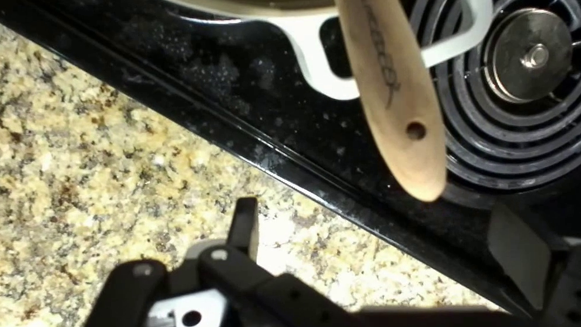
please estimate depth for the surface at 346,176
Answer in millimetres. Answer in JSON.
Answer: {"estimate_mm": 303}
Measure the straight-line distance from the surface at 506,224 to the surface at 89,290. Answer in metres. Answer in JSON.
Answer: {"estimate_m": 0.318}
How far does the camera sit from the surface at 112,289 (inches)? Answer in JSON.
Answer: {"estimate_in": 3.9}
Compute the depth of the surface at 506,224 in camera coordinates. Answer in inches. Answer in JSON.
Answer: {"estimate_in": 5.8}
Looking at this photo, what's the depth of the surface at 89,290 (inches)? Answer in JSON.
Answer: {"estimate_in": 13.6}
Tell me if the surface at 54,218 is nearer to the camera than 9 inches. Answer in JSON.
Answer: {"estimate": false}
